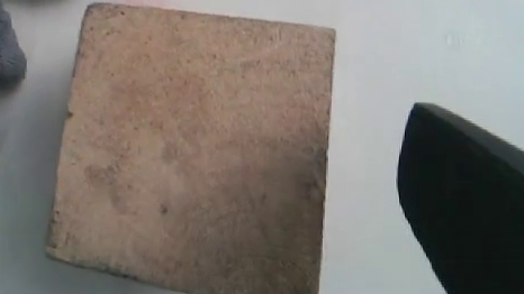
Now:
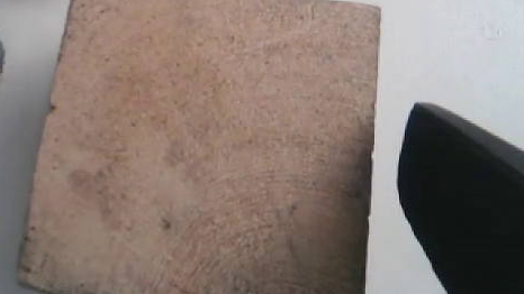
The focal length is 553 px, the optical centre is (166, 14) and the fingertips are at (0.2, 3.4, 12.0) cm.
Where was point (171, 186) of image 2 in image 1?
[167, 179]
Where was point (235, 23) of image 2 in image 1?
[217, 43]
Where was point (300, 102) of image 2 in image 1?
[270, 110]
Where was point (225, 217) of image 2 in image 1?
[210, 203]
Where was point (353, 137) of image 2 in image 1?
[312, 138]
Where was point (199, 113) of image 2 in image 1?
[188, 119]
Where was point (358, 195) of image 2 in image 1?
[315, 185]
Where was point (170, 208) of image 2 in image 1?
[167, 196]
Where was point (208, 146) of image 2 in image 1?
[196, 146]
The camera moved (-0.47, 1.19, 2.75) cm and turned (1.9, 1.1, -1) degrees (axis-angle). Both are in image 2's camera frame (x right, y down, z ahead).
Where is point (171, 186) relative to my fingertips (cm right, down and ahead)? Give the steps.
In image 1: (167, 179)
Lens distortion: small
Corrected for the turn = (167, 179) rotated by (-1.9, -1.1, 1) degrees = (153, 199)
Shift in x = 153 - 171 = -18 px
Pixels from centre = 153 - 166 = -13 px
Depth = (focal length * move right - pixels from centre * move ahead) / shift = (553 * (-0.47) - (-13) * 2.75) / (-18) = (-259.91 - (-35.75)) / (-18) = -224.16 / (-18) = 12.5 cm
Right of the camera = (x - centre x) * depth / focal length = (171 - 166) * 12.5 / 553 = 0.1 cm
Down from the camera = (y - centre y) * depth / focal length = (186 - 14) * 12.5 / 553 = 3.9 cm
From the fingertips = (right, down, depth) - fingertips = (0.1, 3.9, 12.5) - (0.2, 3.4, 12.0) = (-0.1, 0.5, 0.5) cm
If I closed now, would that point be between the fingertips? yes
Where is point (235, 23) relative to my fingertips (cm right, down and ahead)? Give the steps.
In image 1: (217, 43)
Lens distortion: small
Corrected for the turn = (217, 43) rotated by (-1.9, -1.1, 1) degrees = (206, 62)
Shift in y = 62 - 23 = 39 px
Pixels from centre = 62 - 14 = 48 px
Depth = (focal length * move down - pixels from centre * move ahead) / shift = (553 * 1.19 - 48 * 2.75) / 39 = (658.07 - 132) / 39 = 526.07 / 39 = 13.5 cm
Right of the camera = (x - centre x) * depth / focal length = (235 - 166) * 13.5 / 553 = 1.7 cm
Down from the camera = (y - centre y) * depth / focal length = (23 - 14) * 13.5 / 553 = 0.2 cm
From the fingertips = (right, down, depth) - fingertips = (1.7, 0.2, 13.5) - (0.2, 3.4, 12.0) = (1.5, -3.2, 1.5) cm
If I closed now, would that point be between the fingertips? no
